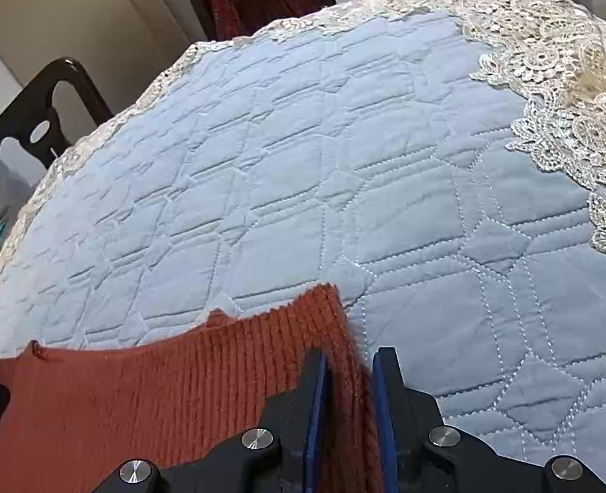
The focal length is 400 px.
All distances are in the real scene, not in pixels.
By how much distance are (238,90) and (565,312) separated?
1.101 ft

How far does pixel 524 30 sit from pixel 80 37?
3.905 ft

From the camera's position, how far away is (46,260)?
0.350m

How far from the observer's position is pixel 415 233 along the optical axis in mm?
158

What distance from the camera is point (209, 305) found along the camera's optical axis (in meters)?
0.190

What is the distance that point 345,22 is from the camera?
37.1 centimetres

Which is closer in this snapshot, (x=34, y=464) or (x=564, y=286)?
(x=564, y=286)

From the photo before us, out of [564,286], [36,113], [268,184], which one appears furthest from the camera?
[36,113]

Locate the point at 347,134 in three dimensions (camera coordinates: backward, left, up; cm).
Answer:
(-22.6, -2.5, 6.5)

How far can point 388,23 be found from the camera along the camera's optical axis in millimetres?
320

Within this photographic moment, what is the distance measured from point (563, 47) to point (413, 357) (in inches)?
8.23

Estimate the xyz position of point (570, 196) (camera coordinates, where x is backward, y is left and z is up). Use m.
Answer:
(-0.132, -0.105, 0.021)

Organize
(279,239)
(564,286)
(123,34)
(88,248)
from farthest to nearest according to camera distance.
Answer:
1. (123,34)
2. (88,248)
3. (279,239)
4. (564,286)

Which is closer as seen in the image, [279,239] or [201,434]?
[201,434]

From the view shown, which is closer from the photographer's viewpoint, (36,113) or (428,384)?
(428,384)

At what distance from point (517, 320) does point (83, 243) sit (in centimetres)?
33.5

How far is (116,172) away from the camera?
1.247ft

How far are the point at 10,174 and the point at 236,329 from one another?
94.4 cm

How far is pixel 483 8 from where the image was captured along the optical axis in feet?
0.898

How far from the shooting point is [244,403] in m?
0.134

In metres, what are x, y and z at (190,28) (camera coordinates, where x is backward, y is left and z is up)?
(-0.991, 0.335, 0.619)

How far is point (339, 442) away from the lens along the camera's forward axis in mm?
110

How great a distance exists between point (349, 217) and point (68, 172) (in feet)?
1.620
